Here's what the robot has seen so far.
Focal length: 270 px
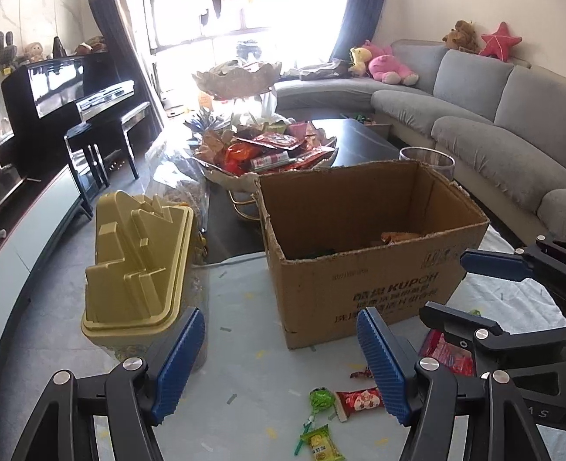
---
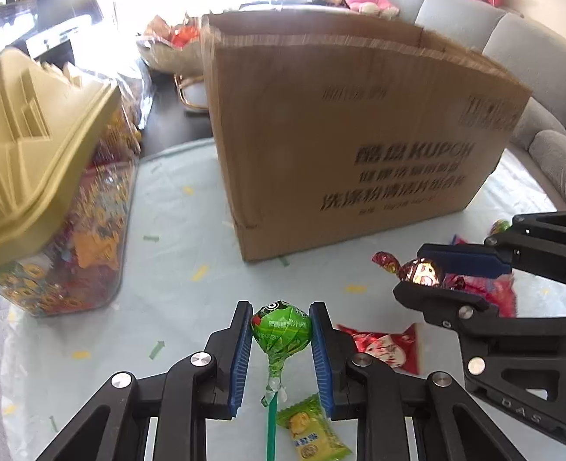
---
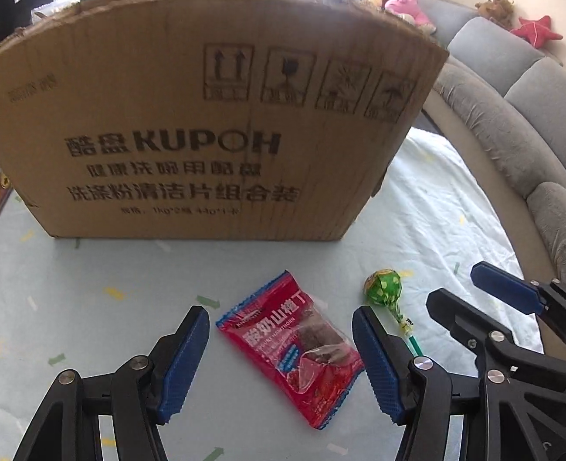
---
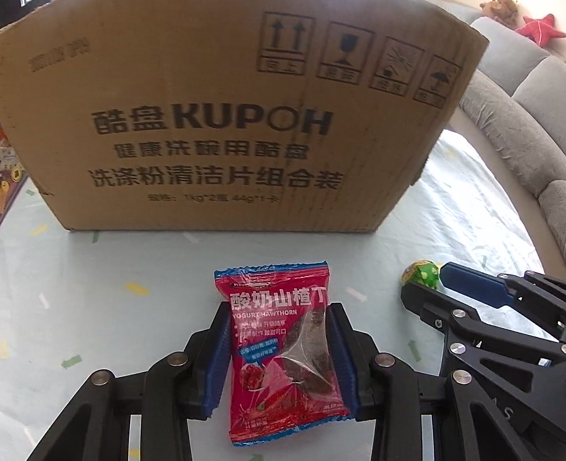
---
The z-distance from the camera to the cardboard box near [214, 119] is 9.9 cm.
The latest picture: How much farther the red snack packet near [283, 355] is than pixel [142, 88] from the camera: 2.2 cm.
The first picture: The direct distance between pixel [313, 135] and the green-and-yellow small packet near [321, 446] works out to 56.3 cm.
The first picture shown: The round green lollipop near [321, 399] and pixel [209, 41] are 434.4 cm apart.
